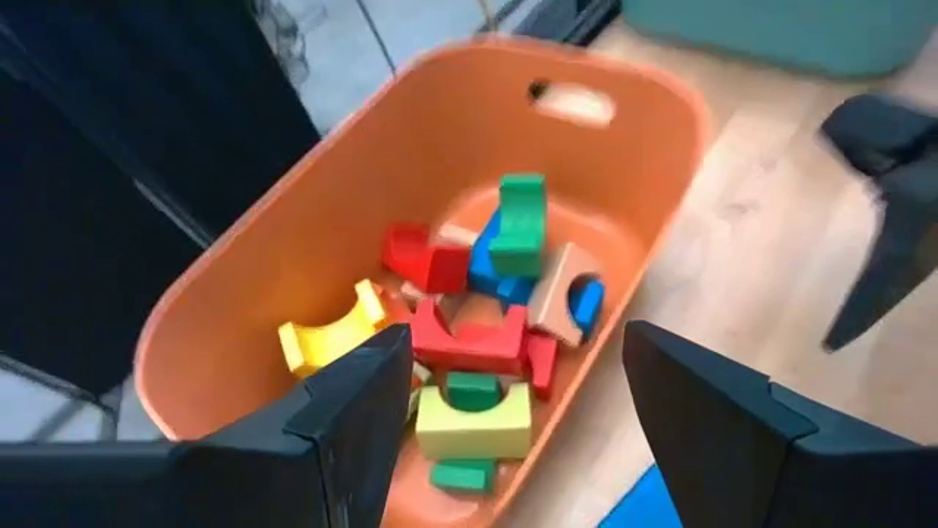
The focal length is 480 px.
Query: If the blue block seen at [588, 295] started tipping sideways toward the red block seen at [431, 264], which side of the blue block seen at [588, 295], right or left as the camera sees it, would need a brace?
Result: Left
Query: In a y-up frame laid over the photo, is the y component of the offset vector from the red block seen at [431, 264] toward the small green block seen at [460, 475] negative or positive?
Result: Negative
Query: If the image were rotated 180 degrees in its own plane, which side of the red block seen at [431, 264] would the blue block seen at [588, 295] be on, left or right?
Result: Left
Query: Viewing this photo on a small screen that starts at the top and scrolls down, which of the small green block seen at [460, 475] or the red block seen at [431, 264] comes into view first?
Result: The red block
